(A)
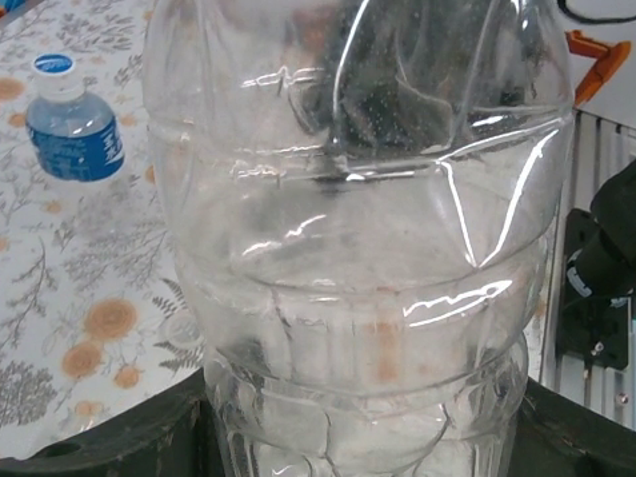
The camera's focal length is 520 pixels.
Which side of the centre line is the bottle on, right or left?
Left
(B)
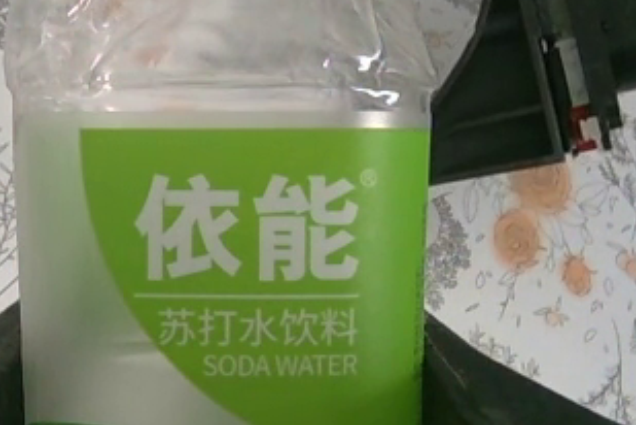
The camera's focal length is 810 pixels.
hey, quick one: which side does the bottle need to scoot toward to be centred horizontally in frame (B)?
Right
